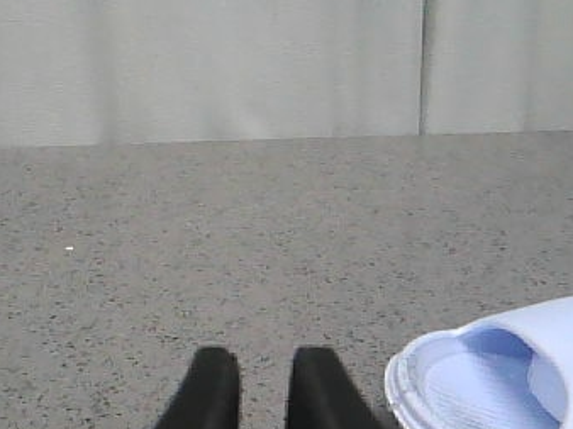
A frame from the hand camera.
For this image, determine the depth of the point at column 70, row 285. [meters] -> I'd say 0.419 meters.
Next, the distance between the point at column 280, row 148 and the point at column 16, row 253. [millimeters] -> ~243 millimeters
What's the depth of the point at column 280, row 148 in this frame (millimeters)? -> Around 635 millimeters.
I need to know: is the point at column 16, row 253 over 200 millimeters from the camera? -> yes
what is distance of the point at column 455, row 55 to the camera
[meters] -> The camera is 0.660 meters from the point at column 455, row 55.
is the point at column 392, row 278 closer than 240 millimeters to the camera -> no
